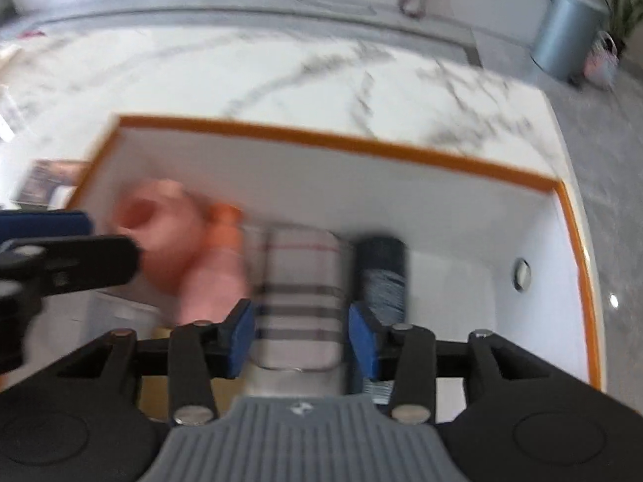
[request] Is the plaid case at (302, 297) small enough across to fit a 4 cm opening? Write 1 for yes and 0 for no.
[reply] 0
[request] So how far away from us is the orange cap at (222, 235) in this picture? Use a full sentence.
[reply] In this image, the depth of the orange cap at (222, 235) is roughly 26.2 cm.
